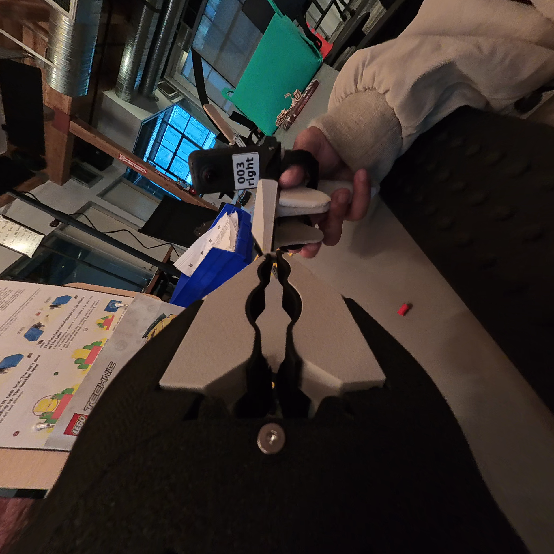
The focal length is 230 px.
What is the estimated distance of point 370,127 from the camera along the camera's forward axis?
0.21m

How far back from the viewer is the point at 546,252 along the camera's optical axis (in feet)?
0.40

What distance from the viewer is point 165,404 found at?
0.06 m

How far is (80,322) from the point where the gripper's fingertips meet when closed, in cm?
51.3

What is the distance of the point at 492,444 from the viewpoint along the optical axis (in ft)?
0.40

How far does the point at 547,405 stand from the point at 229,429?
151 mm

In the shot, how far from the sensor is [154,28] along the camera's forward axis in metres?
4.13

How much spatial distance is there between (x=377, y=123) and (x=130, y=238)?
5312 mm

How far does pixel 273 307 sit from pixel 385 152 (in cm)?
25.3

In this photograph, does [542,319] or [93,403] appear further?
[93,403]

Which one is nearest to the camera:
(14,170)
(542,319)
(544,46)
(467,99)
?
(542,319)

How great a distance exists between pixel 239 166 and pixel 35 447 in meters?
0.48

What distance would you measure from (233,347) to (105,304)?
1.835 feet

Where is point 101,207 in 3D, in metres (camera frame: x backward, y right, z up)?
(-4.572, -3.448, 1.365)

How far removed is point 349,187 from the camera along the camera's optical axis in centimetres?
22.6

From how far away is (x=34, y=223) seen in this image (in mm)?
3653

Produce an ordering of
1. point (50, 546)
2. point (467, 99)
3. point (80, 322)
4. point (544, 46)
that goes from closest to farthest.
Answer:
point (50, 546), point (544, 46), point (467, 99), point (80, 322)

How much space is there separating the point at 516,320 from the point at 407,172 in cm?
17.0

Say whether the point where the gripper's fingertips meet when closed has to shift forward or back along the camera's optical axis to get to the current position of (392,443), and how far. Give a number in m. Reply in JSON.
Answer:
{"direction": "back", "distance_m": 0.104}

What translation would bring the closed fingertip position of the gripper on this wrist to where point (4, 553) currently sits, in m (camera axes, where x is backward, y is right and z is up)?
(-0.121, -0.321, -0.340)

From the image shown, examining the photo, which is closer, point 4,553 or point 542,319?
point 542,319

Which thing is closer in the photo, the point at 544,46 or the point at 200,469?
the point at 200,469

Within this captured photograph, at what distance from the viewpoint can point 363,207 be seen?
22.4 cm

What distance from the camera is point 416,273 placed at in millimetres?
201

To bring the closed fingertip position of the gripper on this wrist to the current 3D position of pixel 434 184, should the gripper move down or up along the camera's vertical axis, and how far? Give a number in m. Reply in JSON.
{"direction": "up", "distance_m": 0.066}

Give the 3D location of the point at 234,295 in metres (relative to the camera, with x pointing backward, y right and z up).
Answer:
(-0.097, -0.018, -0.008)

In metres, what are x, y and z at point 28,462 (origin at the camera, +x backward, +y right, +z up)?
(-0.321, -0.343, -0.256)
